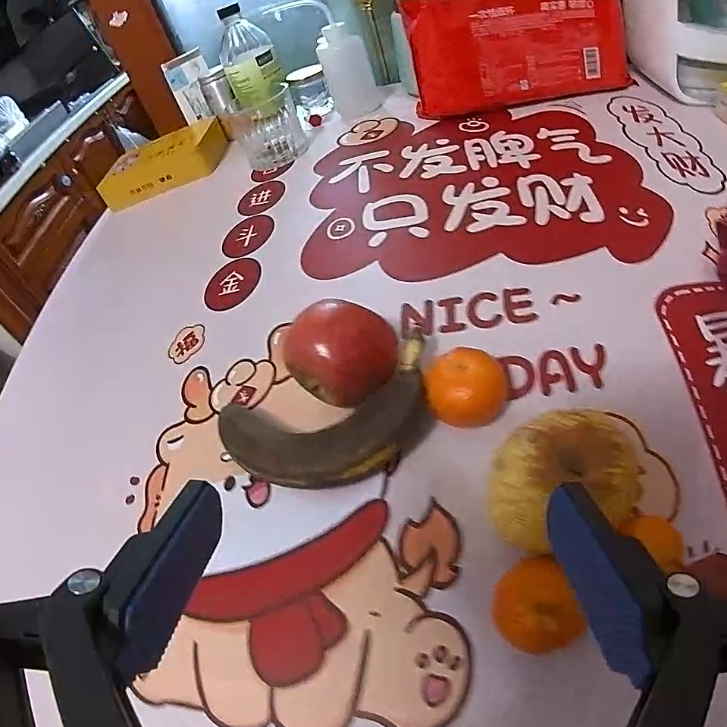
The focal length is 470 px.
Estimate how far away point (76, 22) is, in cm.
127.0
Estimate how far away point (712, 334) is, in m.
0.249
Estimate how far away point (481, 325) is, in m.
0.299
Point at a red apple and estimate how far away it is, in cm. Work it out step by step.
Location: (341, 350)
Endpoints: (302, 311), (377, 387)
Apparent size = sqrt((377 - 302)^2 + (387 - 311)^2) = 107 px
Actual size ≈ 5.9 cm
Distance = focal length * actual size / apparent size = 470 * 5.9 / 107 = 25.9 cm
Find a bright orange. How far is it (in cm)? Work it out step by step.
Location: (463, 380)
Endpoints: (425, 387), (508, 387)
Apparent size = 508 - 425 = 83 px
Actual size ≈ 4.4 cm
Distance = focal length * actual size / apparent size = 470 * 4.4 / 83 = 24.9 cm
